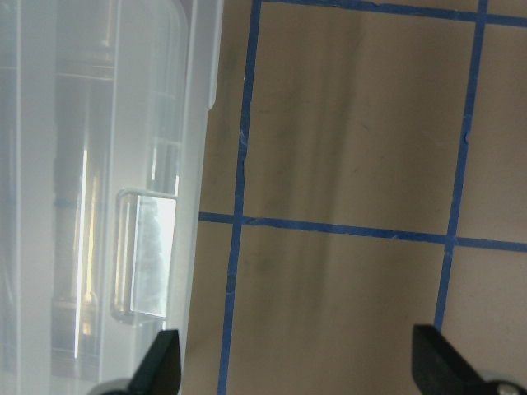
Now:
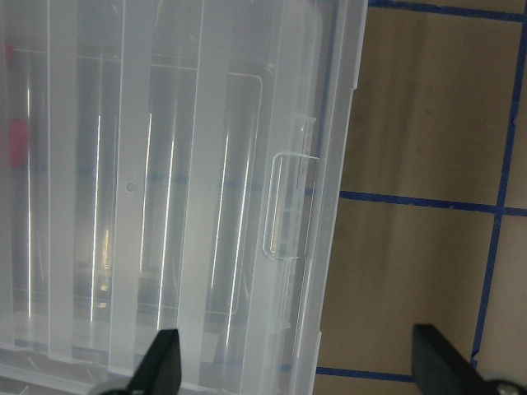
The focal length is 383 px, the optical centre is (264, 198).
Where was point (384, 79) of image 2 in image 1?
[314, 88]
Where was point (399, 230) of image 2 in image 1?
[335, 264]
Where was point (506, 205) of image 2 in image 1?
[457, 234]
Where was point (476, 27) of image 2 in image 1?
[421, 28]
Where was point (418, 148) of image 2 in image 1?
[355, 169]
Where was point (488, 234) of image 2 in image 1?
[438, 268]
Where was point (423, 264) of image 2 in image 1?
[363, 303]
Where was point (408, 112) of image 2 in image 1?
[343, 127]
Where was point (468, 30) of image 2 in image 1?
[411, 31]
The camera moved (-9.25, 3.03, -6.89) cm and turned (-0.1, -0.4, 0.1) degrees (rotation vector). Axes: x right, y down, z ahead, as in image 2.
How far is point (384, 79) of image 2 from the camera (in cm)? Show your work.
In image 1: (314, 88)
Lens distortion: small
Corrected for the turn = (314, 88) rotated by (0.1, 0.4, -0.1) degrees = (317, 87)
Shift in x = 317 - 384 = -67 px
Pixels from centre = 317 - 264 = 53 px
Depth = (focal length · move right - pixels from centre · move ahead) / shift = (383 · (-9.25) - 53 · (-6.89)) / (-67) = (-3542.75 - (-365.17)) / (-67) = -3177.58 / (-67) = 47.4 cm
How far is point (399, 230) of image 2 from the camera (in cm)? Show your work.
In image 1: (335, 264)
Lens distortion: small
Corrected for the turn = (335, 264) rotated by (0.1, 0.4, -0.1) degrees = (338, 263)
Shift in x = 338 - 399 = -61 px
Pixels from centre = 338 - 264 = 74 px
Depth = (focal length · move right - pixels from centre · move ahead) / shift = (383 · (-9.25) - 74 · (-6.89)) / (-61) = (-3542.75 - (-509.86)) / (-61) = -3032.89 / (-61) = 49.7 cm
